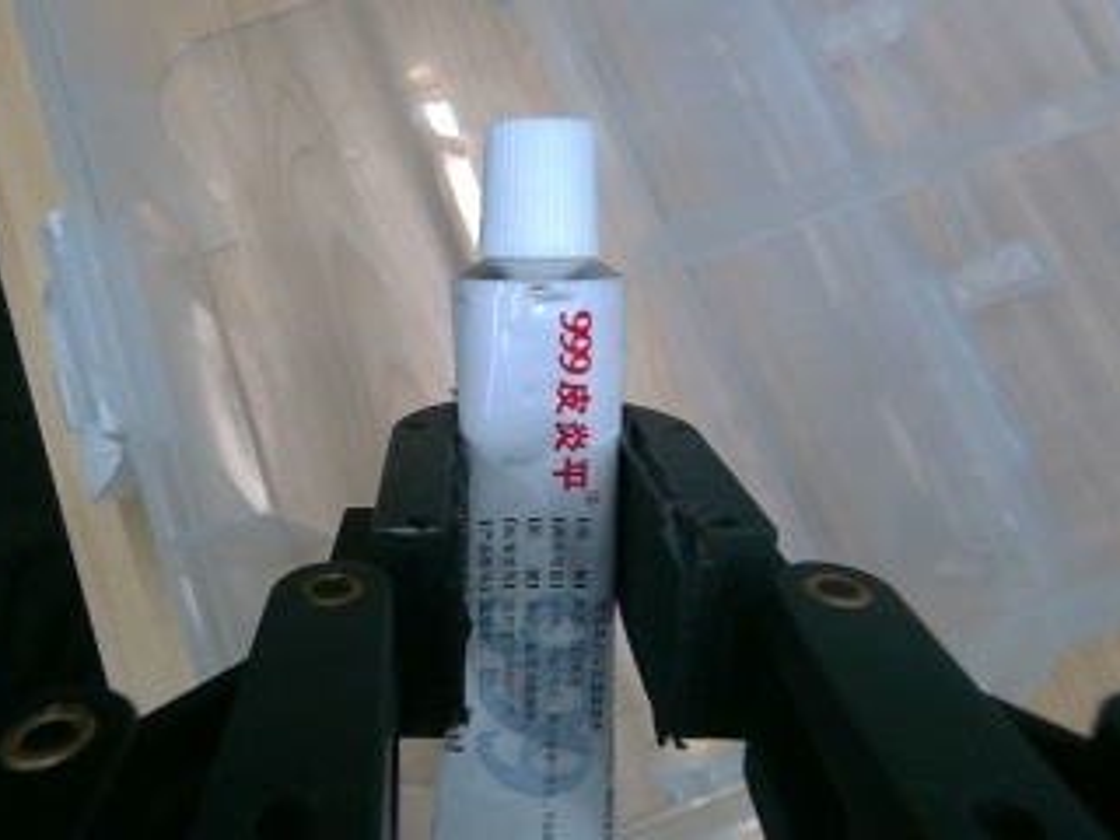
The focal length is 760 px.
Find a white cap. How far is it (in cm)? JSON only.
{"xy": [537, 169], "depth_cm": 9.2}
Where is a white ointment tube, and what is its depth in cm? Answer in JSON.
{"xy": [537, 439], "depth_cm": 9.0}
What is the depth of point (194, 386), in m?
0.282
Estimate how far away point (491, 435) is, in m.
0.090
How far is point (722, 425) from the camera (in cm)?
27.9
